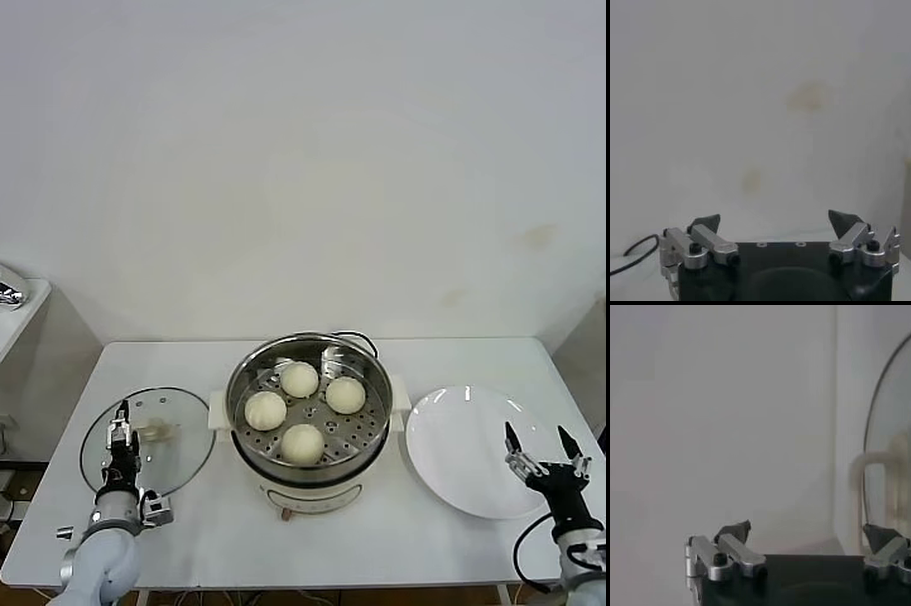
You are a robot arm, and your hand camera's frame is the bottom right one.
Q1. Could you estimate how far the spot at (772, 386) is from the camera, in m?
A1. around 0.49 meters

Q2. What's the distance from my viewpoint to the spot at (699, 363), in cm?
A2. around 48 centimeters

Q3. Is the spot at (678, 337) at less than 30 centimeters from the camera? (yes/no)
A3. no

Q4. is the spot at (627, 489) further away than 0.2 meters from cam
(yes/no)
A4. yes

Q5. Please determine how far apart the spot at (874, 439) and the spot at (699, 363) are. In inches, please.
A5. around 12 inches

